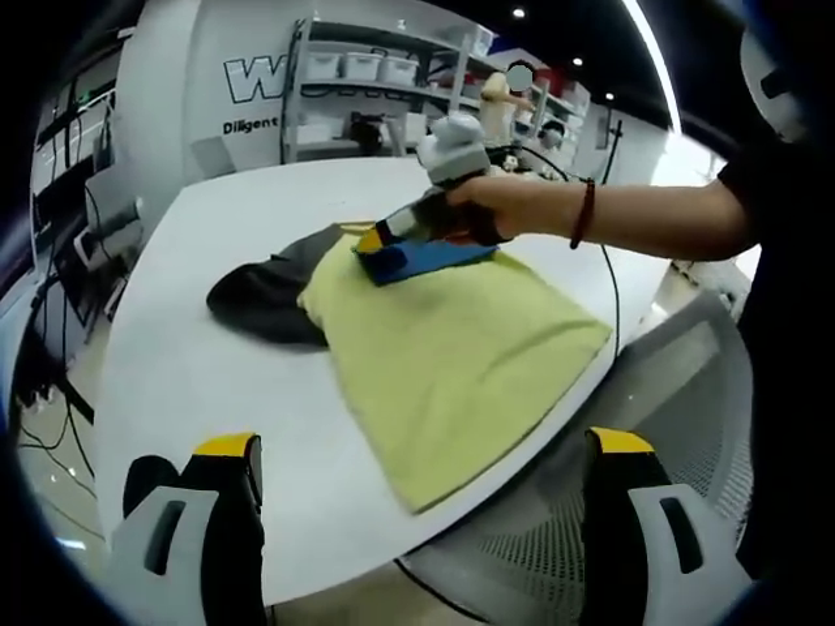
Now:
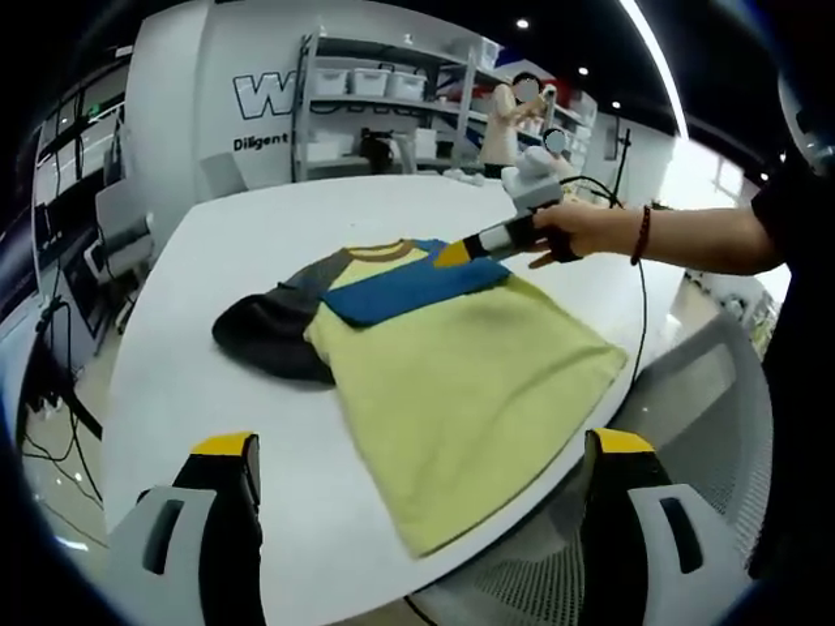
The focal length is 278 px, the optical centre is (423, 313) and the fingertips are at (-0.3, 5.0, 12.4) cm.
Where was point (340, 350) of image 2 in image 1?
[333, 315]
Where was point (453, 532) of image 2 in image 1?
[447, 488]
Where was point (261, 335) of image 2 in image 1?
[255, 302]
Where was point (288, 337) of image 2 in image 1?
[282, 303]
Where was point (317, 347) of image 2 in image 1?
[310, 312]
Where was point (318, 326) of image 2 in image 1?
[311, 293]
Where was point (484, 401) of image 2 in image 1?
[471, 366]
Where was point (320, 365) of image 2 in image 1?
[313, 329]
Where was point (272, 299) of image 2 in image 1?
[266, 268]
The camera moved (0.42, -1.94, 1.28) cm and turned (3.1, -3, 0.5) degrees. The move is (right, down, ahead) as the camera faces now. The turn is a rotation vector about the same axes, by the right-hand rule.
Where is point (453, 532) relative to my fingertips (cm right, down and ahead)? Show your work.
Same point in image 1: (447, 488)
Lens distortion: too large to triangulate
Depth ≈ 15.4 cm
Right of the camera ≈ 2.2 cm
Down from the camera ≈ 15.8 cm
From the fingertips = (right, down, depth) − fingertips = (2.2, 15.8, 15.4) − (-0.3, 5.0, 12.4) = (2.5, 10.8, 3.0) cm
Between the fingers? no
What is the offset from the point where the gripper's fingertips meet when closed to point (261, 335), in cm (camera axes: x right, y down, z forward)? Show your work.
Same point in image 1: (255, 302)
Lens distortion: too large to triangulate
Depth ≈ 27.1 cm
Right of the camera ≈ -18.0 cm
Down from the camera ≈ 2.4 cm
From the fingertips = (right, down, depth) − fingertips = (-18.0, 2.4, 27.1) − (-0.3, 5.0, 12.4) = (-17.7, -2.6, 14.7) cm
Between the fingers? no
